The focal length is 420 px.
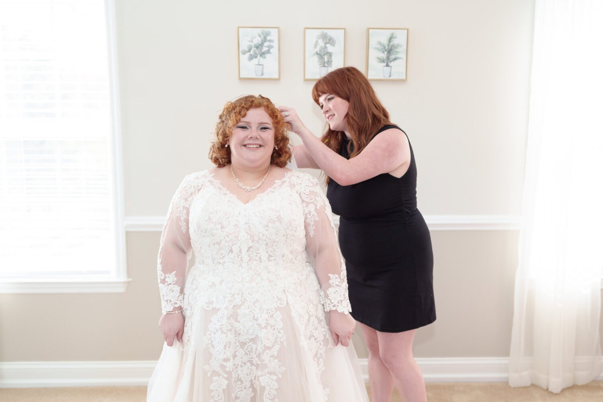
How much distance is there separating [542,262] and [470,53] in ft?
4.16

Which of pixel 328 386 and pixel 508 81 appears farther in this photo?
pixel 508 81

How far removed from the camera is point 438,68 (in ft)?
7.88

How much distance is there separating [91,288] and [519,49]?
2852 millimetres

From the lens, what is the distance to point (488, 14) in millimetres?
2371

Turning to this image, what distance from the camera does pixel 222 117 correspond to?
1568mm

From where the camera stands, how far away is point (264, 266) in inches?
57.9

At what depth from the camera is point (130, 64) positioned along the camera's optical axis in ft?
7.73

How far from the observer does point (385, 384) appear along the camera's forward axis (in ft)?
6.68

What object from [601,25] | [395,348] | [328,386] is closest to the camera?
[328,386]

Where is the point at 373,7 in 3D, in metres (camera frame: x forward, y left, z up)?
(2.35, -0.40, 1.08)

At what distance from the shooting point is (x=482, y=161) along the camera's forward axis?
97.1 inches

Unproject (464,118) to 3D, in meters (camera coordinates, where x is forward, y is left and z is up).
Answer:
(2.44, -0.95, 0.48)

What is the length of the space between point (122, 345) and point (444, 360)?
6.47ft

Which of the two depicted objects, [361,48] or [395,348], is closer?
[395,348]

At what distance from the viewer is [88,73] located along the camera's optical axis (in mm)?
2426

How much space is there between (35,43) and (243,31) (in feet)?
3.95

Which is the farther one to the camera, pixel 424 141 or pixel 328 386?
pixel 424 141

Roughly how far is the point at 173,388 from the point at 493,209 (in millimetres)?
1992

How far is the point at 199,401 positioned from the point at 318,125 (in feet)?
5.22

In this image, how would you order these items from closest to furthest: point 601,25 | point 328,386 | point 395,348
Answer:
point 328,386 < point 395,348 < point 601,25

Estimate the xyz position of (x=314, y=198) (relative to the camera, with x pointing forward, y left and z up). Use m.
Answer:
(1.55, -0.05, 0.01)

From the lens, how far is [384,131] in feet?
5.69
